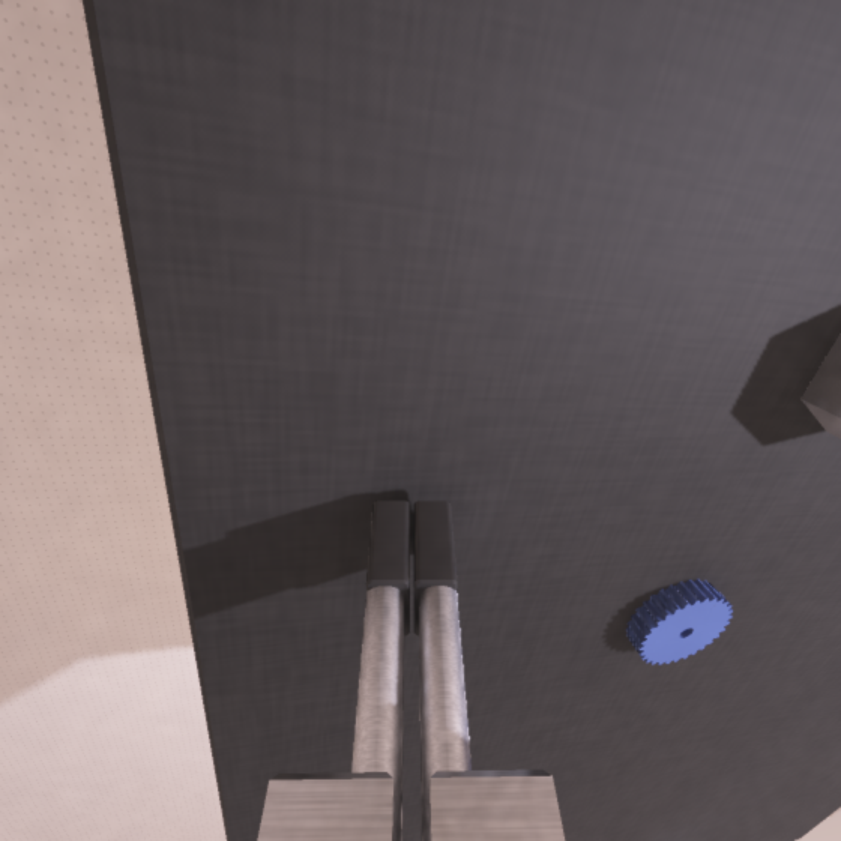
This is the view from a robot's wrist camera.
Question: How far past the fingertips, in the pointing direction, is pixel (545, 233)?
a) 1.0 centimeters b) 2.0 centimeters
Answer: b) 2.0 centimeters

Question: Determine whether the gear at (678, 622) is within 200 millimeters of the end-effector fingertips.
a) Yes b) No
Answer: a) Yes

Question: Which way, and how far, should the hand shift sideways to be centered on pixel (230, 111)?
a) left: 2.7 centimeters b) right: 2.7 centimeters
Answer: a) left: 2.7 centimeters

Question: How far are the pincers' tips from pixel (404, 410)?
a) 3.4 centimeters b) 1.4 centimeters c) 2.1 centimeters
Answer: a) 3.4 centimeters

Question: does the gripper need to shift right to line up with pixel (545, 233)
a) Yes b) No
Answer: a) Yes

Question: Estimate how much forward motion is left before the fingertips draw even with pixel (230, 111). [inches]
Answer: 0.5 inches

